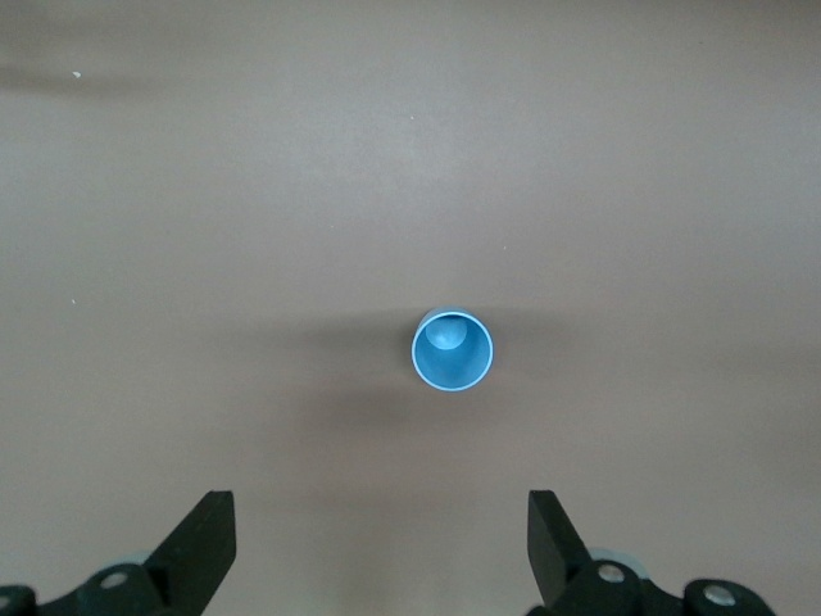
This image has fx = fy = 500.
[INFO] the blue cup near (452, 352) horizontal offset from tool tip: Right: 5.3 cm.
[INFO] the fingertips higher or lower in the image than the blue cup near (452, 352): Lower.
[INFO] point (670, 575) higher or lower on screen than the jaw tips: Lower.
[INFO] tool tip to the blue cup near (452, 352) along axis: 40.9 cm.
